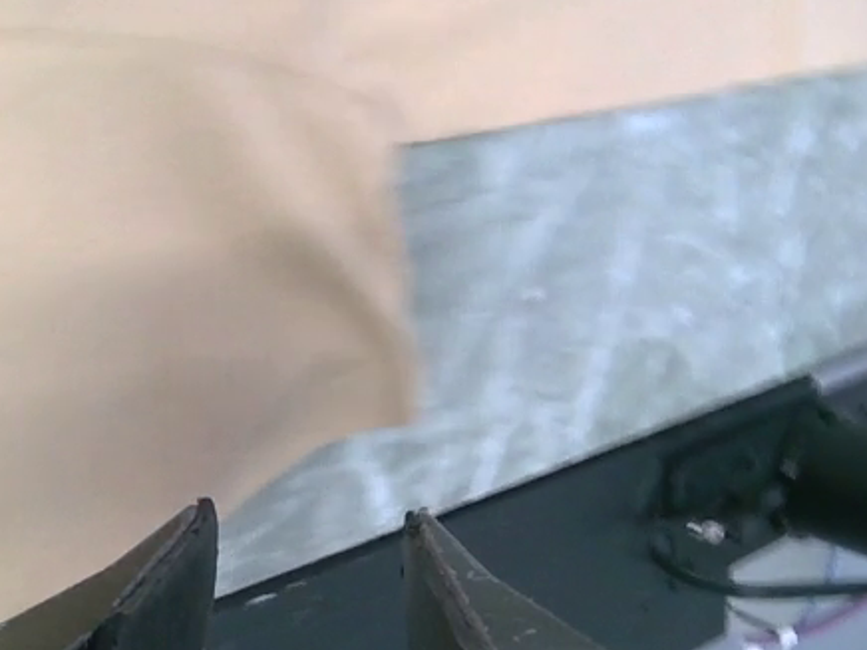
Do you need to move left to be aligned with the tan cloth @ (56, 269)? Yep
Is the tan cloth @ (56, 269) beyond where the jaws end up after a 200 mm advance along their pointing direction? Nope
